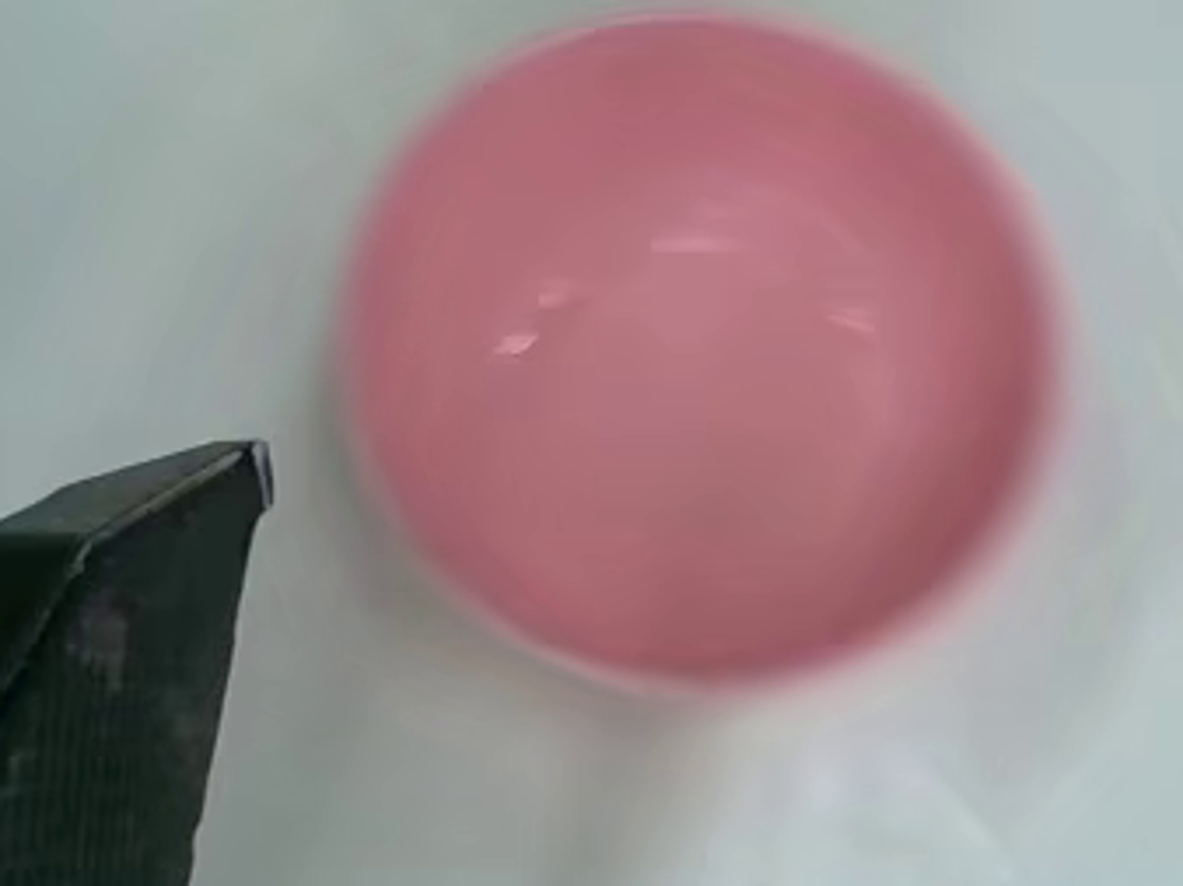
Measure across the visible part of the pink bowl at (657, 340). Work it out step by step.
Real span ≈ 13.1 cm
Opposite edges: (346, 278), (1040, 417)
Apparent span = sqrt((1040 - 346)^2 + (417 - 278)^2) = 708 px
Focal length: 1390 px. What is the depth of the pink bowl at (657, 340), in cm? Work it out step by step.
Distance = focal length * real span / apparent span = 1390 * 13.1 / 708 = 25.7 cm
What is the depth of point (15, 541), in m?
0.076
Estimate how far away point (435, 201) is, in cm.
26.3
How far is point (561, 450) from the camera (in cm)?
27.5
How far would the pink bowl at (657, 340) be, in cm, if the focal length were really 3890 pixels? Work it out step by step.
Distance = focal length * real span / apparent span = 3890 * 13.1 / 708 = 72.0 cm
